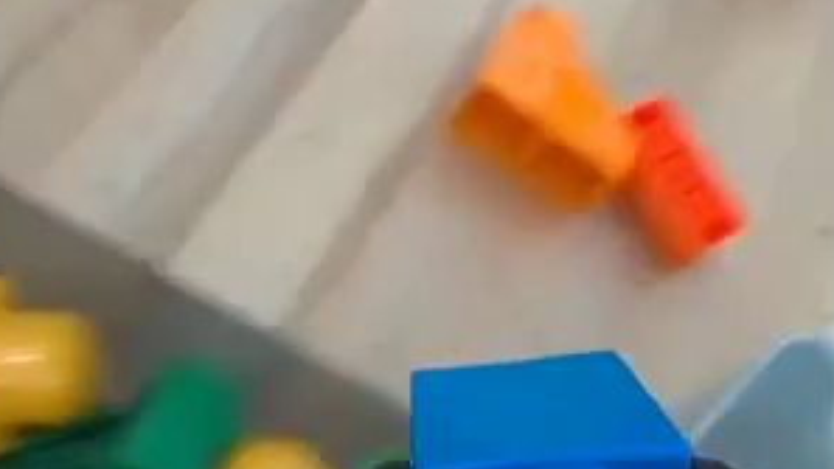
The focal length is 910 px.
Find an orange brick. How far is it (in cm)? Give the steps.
Pixel: (540, 116)
Opposite edges: (486, 61), (632, 156)
Span in the image = √((632 - 486)² + (156 - 61)²) = 174 px
Actual span ≈ 6.3 cm
Distance from the camera = focal length · actual span / span in the image = 910 · 6.3 / 174 = 32.9 cm
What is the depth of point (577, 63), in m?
0.338
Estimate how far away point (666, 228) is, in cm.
35.3
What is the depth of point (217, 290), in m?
0.286
